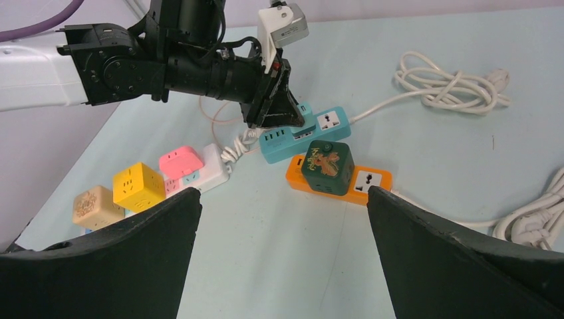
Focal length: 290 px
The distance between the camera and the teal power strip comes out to 49.4 cm.
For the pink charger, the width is 6.8 cm.
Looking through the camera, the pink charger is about 49.1 cm away.
